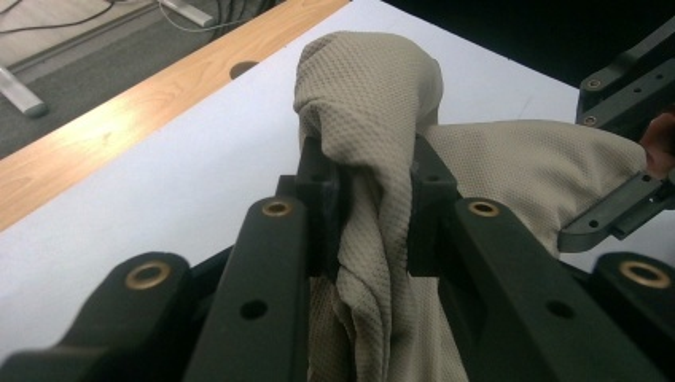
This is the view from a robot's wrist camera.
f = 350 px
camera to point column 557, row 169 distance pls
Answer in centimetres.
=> The depth of point column 557, row 169 is 14.3 centimeters.
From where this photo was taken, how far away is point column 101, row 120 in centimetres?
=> Looking through the camera, point column 101, row 120 is about 38.6 centimeters away.
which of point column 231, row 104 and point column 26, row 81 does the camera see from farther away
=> Between point column 231, row 104 and point column 26, row 81, the object deeper in the scene is point column 26, row 81.
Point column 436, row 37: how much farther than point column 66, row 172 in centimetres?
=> With point column 66, row 172 set to zero depth, point column 436, row 37 sits at 16.5 centimeters.
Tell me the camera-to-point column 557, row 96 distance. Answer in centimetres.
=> In camera coordinates, point column 557, row 96 has a depth of 45.1 centimeters.
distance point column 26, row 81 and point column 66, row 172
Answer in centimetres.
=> The segment joining point column 26, row 81 and point column 66, row 172 has a length of 141.4 centimeters.
